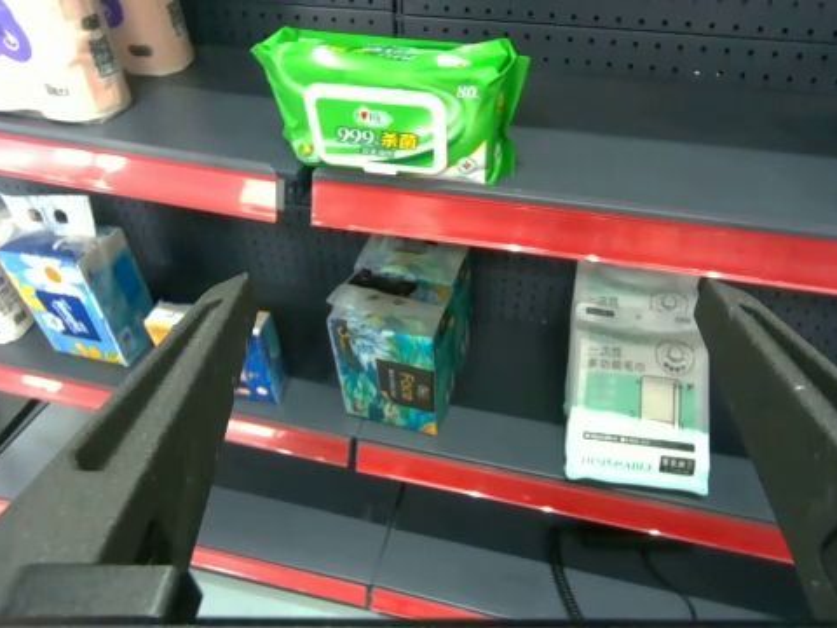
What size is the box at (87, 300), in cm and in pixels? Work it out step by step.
Actual size ≈ 19.2 cm
Edges: (53, 232), (119, 363)
Apparent size = sqrt((119 - 53)^2 + (363 - 232)^2) = 147 px
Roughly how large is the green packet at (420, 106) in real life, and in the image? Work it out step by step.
Actual size ≈ 18.7 cm
Edges: (277, 100), (514, 111)
Apparent size = sqrt((514 - 277)^2 + (111 - 100)^2) = 237 px
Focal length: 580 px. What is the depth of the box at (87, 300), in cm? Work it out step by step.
Distance from the camera = focal length * actual size / apparent size = 580 * 19.2 / 147 = 75.8 cm
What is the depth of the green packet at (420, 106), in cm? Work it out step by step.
Distance from the camera = focal length * actual size / apparent size = 580 * 18.7 / 237 = 45.8 cm
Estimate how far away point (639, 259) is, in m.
0.456
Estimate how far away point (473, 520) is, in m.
1.030
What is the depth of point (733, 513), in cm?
68.1
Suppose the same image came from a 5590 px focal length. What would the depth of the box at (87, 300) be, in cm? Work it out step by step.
Distance from the camera = focal length * actual size / apparent size = 5590 * 19.2 / 147 = 730.1 cm
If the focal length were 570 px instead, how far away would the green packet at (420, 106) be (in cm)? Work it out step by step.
Distance from the camera = focal length * actual size / apparent size = 570 * 18.7 / 237 = 45.0 cm
